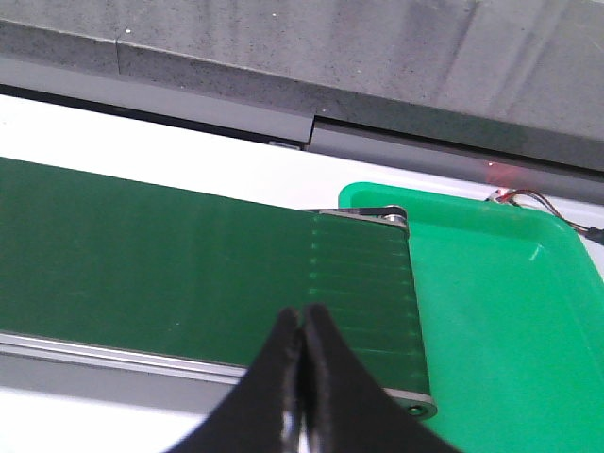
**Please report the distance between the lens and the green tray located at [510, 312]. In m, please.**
0.438 meters

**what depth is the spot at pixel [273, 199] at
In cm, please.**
49.7 centimeters

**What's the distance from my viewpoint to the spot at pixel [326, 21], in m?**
0.635 meters

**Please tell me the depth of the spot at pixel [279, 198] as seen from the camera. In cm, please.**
50.0 centimeters

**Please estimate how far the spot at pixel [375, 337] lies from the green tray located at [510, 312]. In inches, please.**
7.5 inches

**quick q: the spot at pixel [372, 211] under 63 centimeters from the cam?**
yes

